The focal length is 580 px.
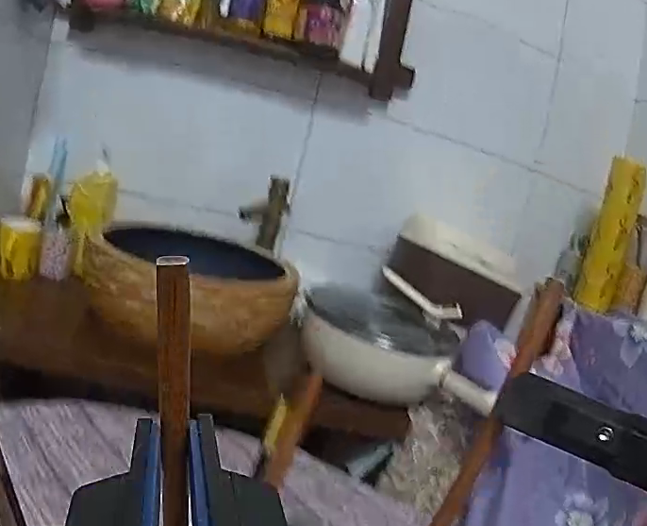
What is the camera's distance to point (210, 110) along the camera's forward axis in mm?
1189

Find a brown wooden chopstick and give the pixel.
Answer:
(173, 369)

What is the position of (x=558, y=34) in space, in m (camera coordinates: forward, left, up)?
(1.329, -0.637, 0.573)

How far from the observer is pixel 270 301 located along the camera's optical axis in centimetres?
91.4

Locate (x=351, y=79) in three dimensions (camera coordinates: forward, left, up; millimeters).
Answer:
(1238, -74, 400)

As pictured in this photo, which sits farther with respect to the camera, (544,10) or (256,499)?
(544,10)

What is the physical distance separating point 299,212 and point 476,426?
61.0cm

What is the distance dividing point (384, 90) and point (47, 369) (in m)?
0.879

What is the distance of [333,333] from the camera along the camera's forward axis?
3.001ft

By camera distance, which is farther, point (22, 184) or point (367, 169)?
point (367, 169)

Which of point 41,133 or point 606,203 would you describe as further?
point 606,203

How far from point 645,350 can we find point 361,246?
26.94 inches

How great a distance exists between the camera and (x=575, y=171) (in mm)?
1428

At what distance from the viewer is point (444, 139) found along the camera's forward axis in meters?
1.325

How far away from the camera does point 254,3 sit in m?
1.073

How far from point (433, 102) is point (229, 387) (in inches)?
32.31

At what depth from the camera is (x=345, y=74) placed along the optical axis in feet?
3.822

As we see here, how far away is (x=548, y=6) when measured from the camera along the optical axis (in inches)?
51.37
